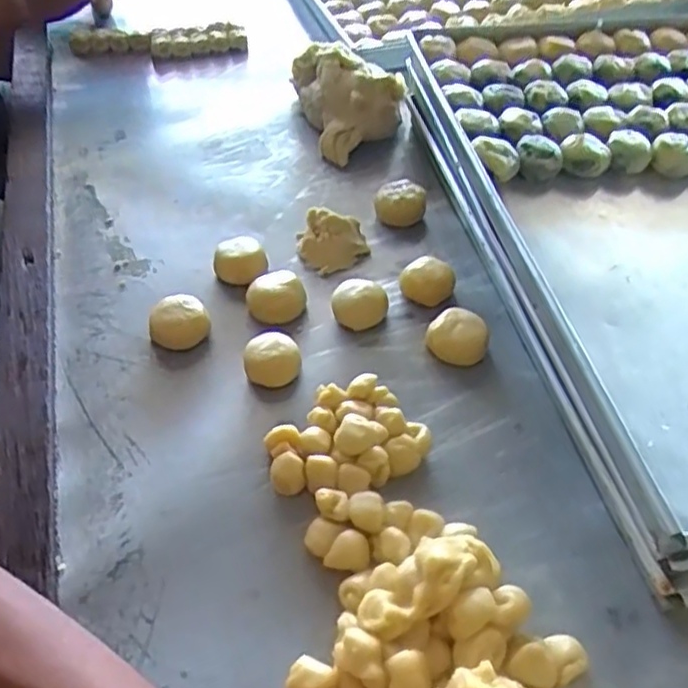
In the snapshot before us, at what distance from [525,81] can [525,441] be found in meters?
0.335

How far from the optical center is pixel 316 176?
0.621 meters

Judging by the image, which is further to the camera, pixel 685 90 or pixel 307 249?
pixel 685 90

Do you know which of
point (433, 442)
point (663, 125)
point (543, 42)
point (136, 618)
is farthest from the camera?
point (543, 42)

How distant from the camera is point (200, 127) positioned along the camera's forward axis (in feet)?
2.196

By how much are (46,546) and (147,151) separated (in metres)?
0.395

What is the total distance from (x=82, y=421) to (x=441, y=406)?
0.740 feet

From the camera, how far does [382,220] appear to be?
1.878ft

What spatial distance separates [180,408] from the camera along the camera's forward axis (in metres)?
0.452

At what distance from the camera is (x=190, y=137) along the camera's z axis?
659 millimetres

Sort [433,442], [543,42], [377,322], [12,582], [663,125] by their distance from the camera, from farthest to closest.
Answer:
[543,42] → [663,125] → [377,322] → [433,442] → [12,582]

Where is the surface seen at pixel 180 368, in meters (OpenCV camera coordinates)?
(-0.110, 0.017, 0.477)

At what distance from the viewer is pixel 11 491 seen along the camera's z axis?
0.398 meters

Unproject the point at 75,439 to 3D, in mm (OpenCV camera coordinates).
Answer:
(-164, 58, 433)

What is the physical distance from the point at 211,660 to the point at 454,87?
45.5cm

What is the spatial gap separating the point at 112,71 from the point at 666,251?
56.3 cm

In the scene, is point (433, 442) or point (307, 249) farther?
point (307, 249)

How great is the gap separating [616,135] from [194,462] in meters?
0.406

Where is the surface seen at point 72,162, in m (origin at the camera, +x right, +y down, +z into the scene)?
(-0.239, -0.160, 0.623)

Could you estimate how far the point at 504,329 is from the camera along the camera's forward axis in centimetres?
49.3

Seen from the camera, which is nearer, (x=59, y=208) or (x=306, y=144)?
(x=59, y=208)

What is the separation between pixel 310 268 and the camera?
1.765 feet

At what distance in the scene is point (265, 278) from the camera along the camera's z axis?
19.87 inches
